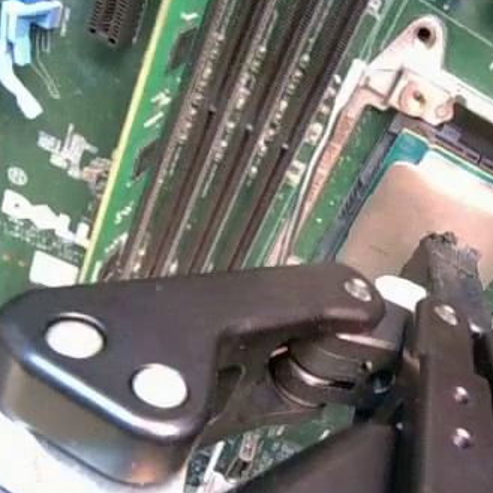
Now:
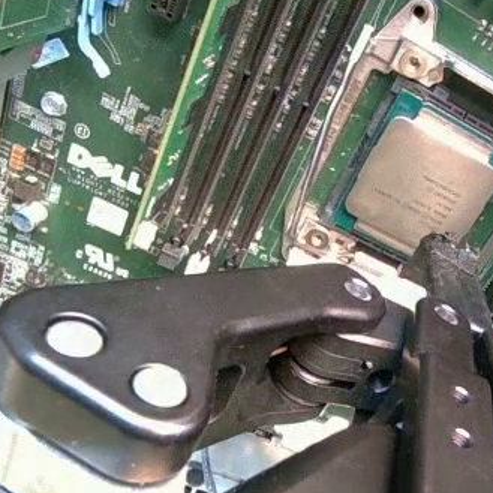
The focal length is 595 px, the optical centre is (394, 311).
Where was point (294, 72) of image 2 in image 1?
[271, 108]
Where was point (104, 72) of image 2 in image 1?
[32, 110]
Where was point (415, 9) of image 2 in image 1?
[419, 32]
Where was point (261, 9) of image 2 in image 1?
[228, 32]
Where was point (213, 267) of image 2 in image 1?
hidden
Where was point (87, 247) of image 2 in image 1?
hidden
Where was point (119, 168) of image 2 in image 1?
[64, 218]
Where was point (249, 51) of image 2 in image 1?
[214, 84]
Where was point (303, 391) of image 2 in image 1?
on the gripper
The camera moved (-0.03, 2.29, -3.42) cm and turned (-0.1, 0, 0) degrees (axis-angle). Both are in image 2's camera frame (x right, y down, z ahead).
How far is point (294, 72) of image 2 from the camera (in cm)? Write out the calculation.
In image 1: (271, 108)
Lens distortion: small
With the camera's turn undone = (271, 108) rotated by (0.1, 0, 0) degrees = (271, 107)
Disparity in y = 107 − 72 = 35 px
Pixels from centre = 107 − 311 = -204 px
Depth = (focal length × move down − pixels from centre × move ahead) / disparity = (595 × 2.29 − (-204) × (-3.42)) / 35 = (1362.55 − 697.68) / 35 = 664.87 / 35 = 19.0 cm
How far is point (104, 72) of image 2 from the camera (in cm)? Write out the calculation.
In image 1: (32, 110)
Lens distortion: small
With the camera's turn undone = (32, 110) rotated by (0.1, 0, 0) degrees = (32, 109)
Disparity in x = 32 − 104 = -72 px
Pixels from centre = 32 − 394 = -362 px
Depth = (focal length × move right − pixels from centre × move ahead) / disparity = (595 × (-0.03) − (-362) × (-3.42)) / (-72) = (-17.85 − 1238.04) / (-72) = -1255.89 / (-72) = 17.4 cm
